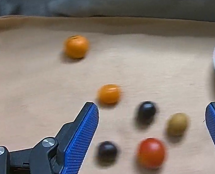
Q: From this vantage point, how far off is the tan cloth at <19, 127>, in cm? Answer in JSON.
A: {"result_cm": 21.7}
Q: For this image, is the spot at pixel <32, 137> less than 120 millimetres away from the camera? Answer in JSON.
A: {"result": false}
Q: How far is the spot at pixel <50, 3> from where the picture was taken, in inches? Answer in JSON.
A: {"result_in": 12.2}
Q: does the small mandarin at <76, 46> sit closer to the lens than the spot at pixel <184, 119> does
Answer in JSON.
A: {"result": false}
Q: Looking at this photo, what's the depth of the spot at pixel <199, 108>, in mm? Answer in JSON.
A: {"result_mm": 222}
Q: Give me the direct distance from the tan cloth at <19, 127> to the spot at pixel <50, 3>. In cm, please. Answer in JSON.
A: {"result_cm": 22.1}
